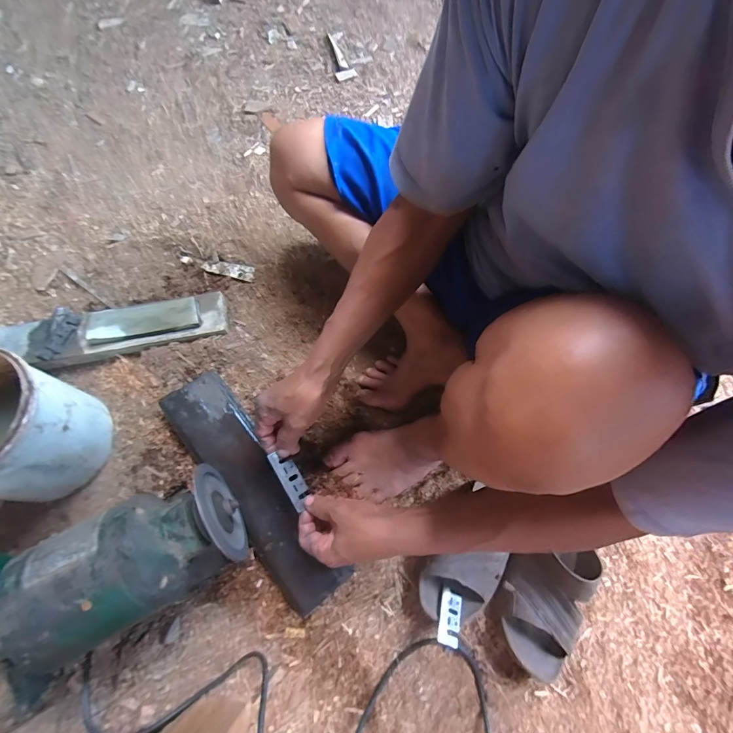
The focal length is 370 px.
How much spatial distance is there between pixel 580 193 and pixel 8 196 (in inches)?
41.85

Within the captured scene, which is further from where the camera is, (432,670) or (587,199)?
(432,670)

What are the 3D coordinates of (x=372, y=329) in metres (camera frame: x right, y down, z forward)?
(0.008, -0.045, 0.454)

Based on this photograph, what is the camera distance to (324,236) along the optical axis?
1.805 feet

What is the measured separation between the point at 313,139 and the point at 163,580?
575mm

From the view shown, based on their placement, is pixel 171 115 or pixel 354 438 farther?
pixel 171 115

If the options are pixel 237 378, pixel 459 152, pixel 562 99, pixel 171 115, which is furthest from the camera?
pixel 171 115

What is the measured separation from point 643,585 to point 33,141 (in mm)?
1453

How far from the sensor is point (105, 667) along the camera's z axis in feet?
1.625

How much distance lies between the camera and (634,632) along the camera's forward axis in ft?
1.834

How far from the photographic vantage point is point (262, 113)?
80.8cm

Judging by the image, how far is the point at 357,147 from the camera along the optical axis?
50.7cm

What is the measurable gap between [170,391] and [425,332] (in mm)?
434

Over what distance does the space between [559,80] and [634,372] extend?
168mm

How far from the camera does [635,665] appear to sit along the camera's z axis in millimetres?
545

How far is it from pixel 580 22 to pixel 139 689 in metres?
0.776

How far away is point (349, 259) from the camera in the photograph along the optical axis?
556mm

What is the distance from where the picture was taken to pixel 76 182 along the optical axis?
777 millimetres

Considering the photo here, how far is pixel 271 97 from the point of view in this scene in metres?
0.827

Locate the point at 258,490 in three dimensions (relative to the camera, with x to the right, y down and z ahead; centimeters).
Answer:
(-15.8, 18.2, 54.3)

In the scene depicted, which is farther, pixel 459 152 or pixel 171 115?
pixel 171 115

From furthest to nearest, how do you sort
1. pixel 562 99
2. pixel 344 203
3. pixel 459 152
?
1. pixel 344 203
2. pixel 459 152
3. pixel 562 99

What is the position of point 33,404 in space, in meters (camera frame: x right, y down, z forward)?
(-0.395, 0.045, 0.440)
